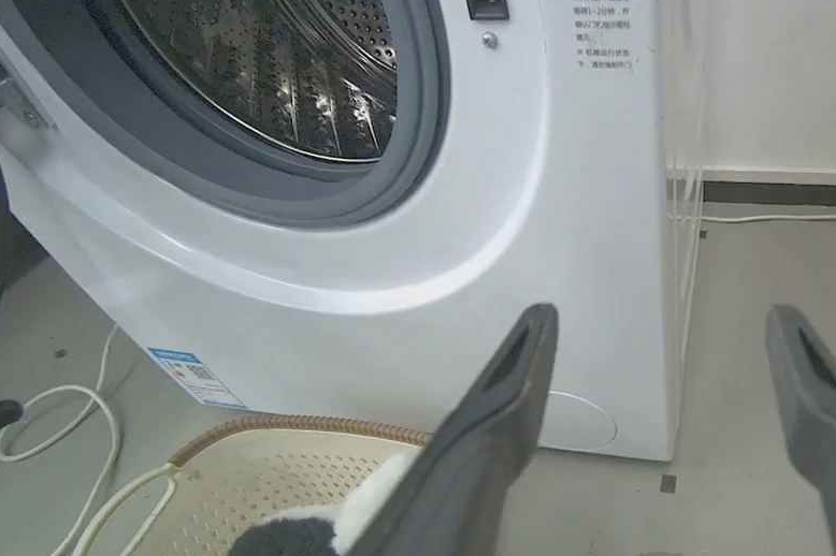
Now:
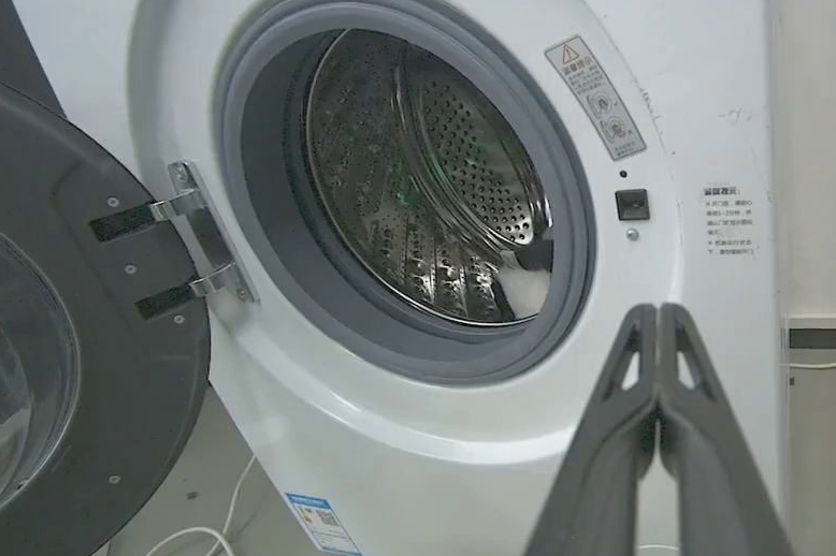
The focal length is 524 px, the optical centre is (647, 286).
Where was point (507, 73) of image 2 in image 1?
out of view
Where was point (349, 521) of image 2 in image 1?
[224, 374]
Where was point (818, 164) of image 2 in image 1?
out of view
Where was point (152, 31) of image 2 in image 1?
out of view
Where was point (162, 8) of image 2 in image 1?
out of view
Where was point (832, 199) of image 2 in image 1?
[759, 35]
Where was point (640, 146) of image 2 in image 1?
out of view
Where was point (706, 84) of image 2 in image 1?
out of view
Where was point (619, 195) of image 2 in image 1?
out of view
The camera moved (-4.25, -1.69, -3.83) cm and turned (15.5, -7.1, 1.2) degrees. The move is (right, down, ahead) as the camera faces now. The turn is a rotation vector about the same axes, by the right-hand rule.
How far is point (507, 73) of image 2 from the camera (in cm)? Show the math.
Match in image 1: out of view, so can't triangulate
Estimated depth ≈ 34.3 cm
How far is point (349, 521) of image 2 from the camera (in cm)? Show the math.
Match in image 1: (224, 374)
Lens distortion: too large to triangulate
Estimated depth ≈ 62.7 cm
